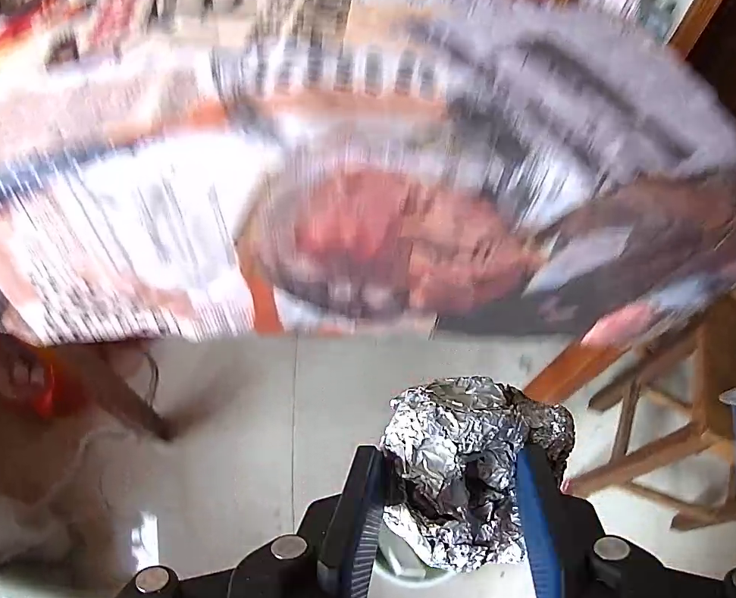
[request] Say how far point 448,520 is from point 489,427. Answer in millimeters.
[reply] Somewhere around 25 millimeters.
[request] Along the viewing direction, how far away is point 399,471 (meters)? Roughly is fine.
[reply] Somewhere near 0.11 meters.
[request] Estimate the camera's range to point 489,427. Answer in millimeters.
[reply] 107 millimeters.
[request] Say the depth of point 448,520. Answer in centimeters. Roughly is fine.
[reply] Maybe 10 centimeters.
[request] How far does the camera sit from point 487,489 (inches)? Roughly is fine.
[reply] It's 4 inches away.
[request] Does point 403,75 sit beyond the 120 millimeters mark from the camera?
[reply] Yes.
